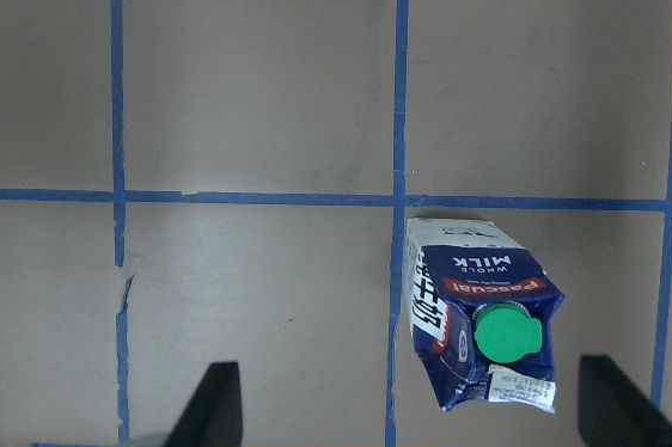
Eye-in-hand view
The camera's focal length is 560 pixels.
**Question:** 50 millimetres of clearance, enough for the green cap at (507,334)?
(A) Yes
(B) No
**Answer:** A

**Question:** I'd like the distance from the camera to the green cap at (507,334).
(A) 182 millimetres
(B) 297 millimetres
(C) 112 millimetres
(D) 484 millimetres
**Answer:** B

